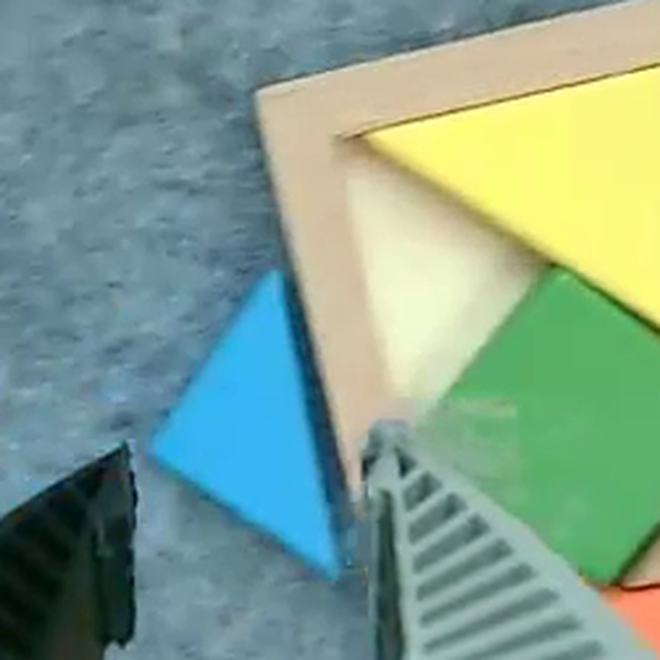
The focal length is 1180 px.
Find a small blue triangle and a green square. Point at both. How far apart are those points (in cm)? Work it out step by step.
Small blue triangle: pixel (237, 437), depth ≈ 18.0 cm
Green square: pixel (582, 416), depth ≈ 17.4 cm
Difference in the image plane ≈ 5.0 cm
Depth difference = 18.0 − 17.4 = 0.6 cm
Straight-line distance = √(difference in the image plane² + depth difference²) = √(5.0² + 0.6²) = 5.0 cm
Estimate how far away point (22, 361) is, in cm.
18.6
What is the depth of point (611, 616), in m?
0.097
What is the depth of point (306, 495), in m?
0.180
